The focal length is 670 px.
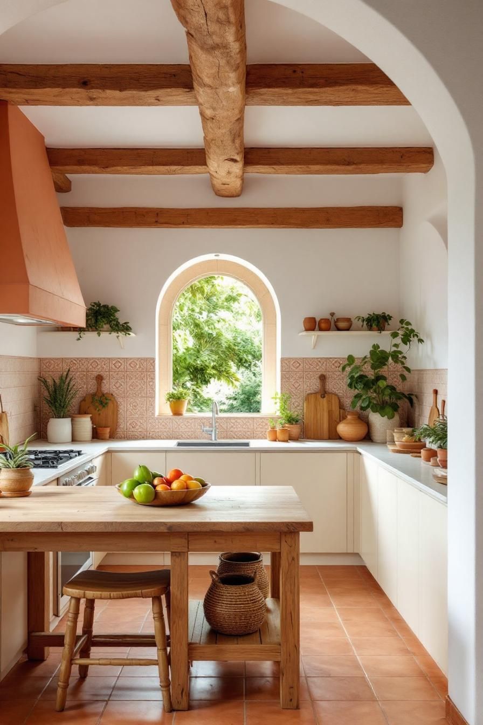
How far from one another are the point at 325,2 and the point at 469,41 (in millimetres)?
545

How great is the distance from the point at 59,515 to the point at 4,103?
2382 mm

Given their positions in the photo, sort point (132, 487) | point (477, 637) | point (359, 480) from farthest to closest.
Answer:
1. point (359, 480)
2. point (132, 487)
3. point (477, 637)

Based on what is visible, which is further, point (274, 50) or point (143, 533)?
point (274, 50)

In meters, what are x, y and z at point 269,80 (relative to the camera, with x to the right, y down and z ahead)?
(0.14, -1.47, 3.50)

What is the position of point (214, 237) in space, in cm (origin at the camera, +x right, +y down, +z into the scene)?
(-23, -106, 566)

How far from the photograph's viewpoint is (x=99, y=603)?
4.28 m

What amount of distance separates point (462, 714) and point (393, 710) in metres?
0.39

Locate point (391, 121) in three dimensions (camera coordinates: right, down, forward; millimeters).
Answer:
(966, -1549, 4316)

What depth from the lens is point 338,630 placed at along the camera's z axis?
388 cm

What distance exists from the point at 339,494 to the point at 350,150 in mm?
2529

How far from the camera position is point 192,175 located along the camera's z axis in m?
5.56

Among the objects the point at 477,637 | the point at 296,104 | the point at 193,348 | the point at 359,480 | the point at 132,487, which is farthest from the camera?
the point at 193,348

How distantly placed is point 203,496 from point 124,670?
37.7 inches

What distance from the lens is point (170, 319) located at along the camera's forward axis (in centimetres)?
599

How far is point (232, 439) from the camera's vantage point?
5691 mm

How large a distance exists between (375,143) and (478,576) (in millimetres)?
3229

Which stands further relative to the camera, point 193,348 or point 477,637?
point 193,348

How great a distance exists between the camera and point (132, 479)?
10.2ft

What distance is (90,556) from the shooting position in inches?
173

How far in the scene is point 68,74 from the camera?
139 inches

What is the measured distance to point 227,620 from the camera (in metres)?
3.01

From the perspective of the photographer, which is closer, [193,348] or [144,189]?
[144,189]
